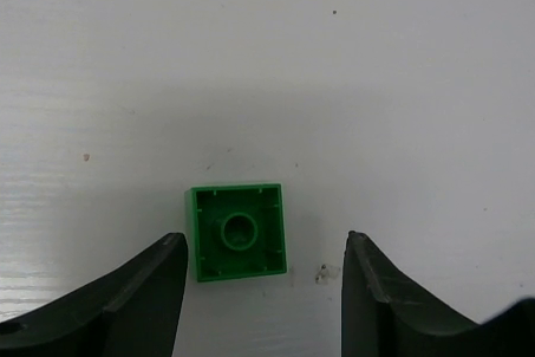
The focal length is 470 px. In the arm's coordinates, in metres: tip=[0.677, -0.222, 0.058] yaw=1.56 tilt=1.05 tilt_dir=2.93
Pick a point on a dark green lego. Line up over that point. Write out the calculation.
Dark green lego: at (236, 231)
Spot straight below the gripper: (234, 247)
Gap right in the image: about 0.001 m
Gap up in the image: about 0.005 m
Image right, in the arm's axes = (cos(yaw), sin(yaw)) = (cos(1.56), sin(1.56)) = (0.011, 1.000)
Image up, in the arm's axes = (-sin(yaw), cos(yaw)) = (-1.000, 0.011)
Move = gap right * image right + gap up * image up = 0.001 * (0.011, 1.000) + 0.005 * (-1.000, 0.011) = (-0.005, 0.001) m
New position = tip + move = (0.677, -0.222) + (-0.005, 0.001) = (0.672, -0.221) m
Distance to move = sqrt((-0.005)^2 + 0.001^2) = 0.005 m
Lined up before moving (within 0.02 m)? 0.005 < 0.02, so yes
